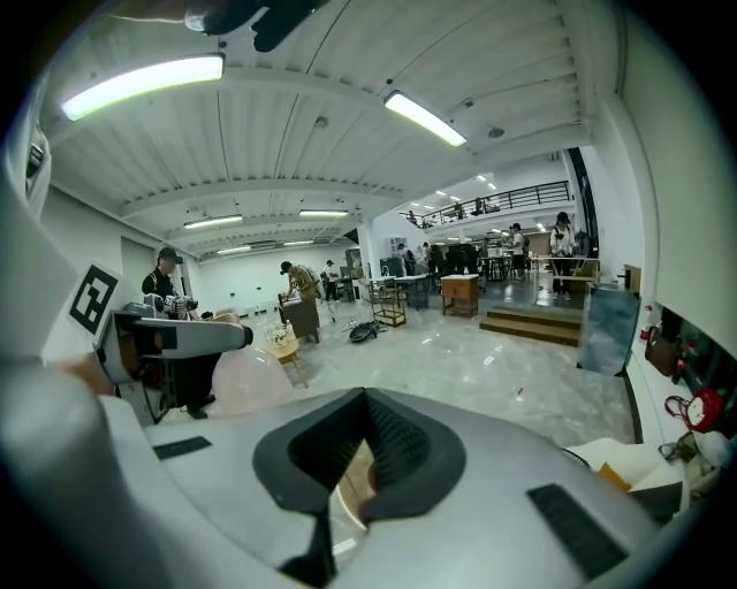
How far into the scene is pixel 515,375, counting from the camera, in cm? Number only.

125.7

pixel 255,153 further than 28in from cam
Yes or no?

Yes.

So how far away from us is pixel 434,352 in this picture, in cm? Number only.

198.4

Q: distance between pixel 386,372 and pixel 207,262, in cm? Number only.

621.4

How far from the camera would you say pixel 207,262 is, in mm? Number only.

4323

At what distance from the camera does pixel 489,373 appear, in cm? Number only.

139.9

